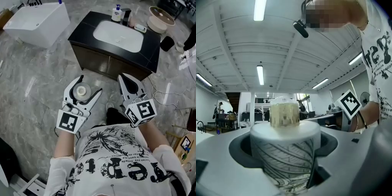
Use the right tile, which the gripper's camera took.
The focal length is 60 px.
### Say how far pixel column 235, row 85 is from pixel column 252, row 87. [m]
Roughly 1.201 m.

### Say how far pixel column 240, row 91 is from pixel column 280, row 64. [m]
Roughly 3.428 m.

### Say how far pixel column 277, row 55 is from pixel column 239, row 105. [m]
Roughly 3.832 m.

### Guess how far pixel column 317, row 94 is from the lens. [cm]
Roughly 605.9 cm from the viewpoint.

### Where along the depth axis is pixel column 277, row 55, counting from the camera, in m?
1.677 m, roughly.

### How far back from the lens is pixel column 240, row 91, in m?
Depth: 2.978 m.

